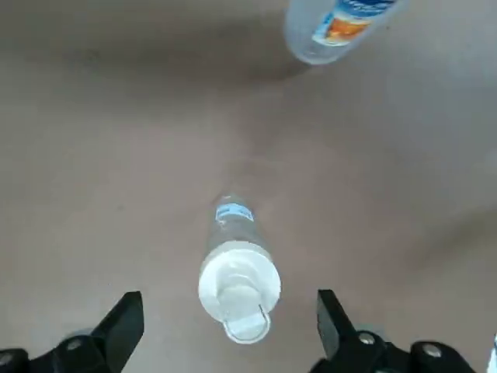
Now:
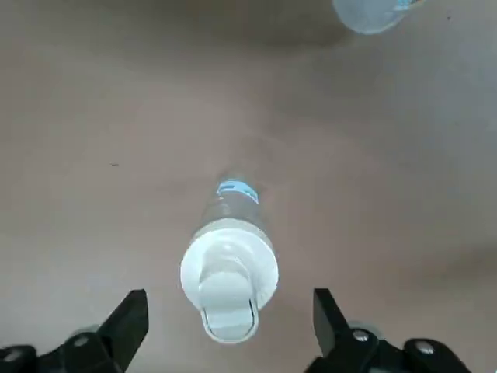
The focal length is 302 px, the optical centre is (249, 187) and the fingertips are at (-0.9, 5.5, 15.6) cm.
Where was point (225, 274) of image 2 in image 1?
[236, 289]
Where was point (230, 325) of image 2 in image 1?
[247, 328]
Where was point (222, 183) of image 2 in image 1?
[219, 207]
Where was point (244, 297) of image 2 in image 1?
[254, 303]
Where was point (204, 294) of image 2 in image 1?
[222, 308]
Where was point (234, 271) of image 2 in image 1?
[242, 285]
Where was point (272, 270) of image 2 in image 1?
[275, 277]
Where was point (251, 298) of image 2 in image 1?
[261, 303]
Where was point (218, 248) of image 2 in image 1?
[226, 268]
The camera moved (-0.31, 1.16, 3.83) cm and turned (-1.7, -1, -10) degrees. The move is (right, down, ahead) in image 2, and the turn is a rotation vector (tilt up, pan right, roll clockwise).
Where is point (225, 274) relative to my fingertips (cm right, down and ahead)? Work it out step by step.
Same point in image 1: (236, 289)
Lens distortion: small
Without the rotation = (236, 289) rotated by (1.7, 1, 10) degrees = (225, 276)
Shift in y = 276 - 274 = 2 px, too small to triangulate
Depth ≈ 14.1 cm
Right of the camera = (x - centre x) * depth / focal length = (225 - 249) * 14.1 / 302 = -1.1 cm
Down from the camera = (y - centre y) * depth / focal length = (274 - 187) * 14.1 / 302 = 4.1 cm
Offset = (right, down, depth) - fingertips = (-1.1, 4.1, 14.1) - (-0.9, 5.5, 15.6) = (-0.2, -1.4, -1.5) cm
Is that point where the fingertips would close? maybe
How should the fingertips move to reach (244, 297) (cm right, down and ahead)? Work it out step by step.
Same point in image 1: (254, 303)
Lens distortion: small
Without the rotation = (254, 303) rotated by (1.7, 1, 10) degrees = (240, 292)
Shift in y = 292 - 297 = -5 px, too small to triangulate
Depth ≈ 14.6 cm
Right of the camera = (x - centre x) * depth / focal length = (244 - 249) * 14.6 / 302 = -0.2 cm
Down from the camera = (y - centre y) * depth / focal length = (297 - 187) * 14.6 / 302 = 5.3 cm
Offset = (right, down, depth) - fingertips = (-0.2, 5.3, 14.6) - (-0.9, 5.5, 15.6) = (0.7, -0.2, -1.0) cm
Is that point where the fingertips would close? yes
